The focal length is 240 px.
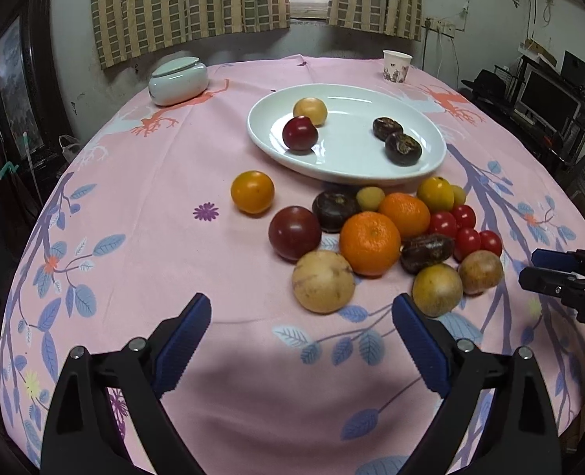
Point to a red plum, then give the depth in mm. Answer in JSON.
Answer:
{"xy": [299, 132], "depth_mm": 242}

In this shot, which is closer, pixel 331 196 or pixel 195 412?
pixel 195 412

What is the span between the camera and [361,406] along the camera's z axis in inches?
4.66

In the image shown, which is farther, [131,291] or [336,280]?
[131,291]

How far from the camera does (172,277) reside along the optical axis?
0.18 m

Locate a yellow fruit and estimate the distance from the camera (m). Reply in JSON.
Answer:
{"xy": [310, 111], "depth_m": 0.284}

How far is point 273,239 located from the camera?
171 mm

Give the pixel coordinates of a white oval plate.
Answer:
(348, 167)

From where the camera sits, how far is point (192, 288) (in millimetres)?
171

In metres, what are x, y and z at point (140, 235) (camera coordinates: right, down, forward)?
(-0.147, 0.000, 0.200)

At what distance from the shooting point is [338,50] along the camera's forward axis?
896 millimetres

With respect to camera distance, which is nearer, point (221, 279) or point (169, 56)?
point (221, 279)

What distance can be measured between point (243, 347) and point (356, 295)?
8.7 cm

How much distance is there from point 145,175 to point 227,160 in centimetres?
11.0

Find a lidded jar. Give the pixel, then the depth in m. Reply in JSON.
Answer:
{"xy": [178, 81], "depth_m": 0.369}

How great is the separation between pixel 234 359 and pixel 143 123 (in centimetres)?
43.4

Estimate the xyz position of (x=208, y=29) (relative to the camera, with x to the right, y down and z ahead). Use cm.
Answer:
(-35.7, -84.8, 67.1)

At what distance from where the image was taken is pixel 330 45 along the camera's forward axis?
0.87m

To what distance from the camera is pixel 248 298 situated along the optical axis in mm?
168

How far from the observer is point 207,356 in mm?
140

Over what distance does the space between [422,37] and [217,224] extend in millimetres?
1399

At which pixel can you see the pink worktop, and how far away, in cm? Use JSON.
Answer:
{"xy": [143, 222], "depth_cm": 21.1}
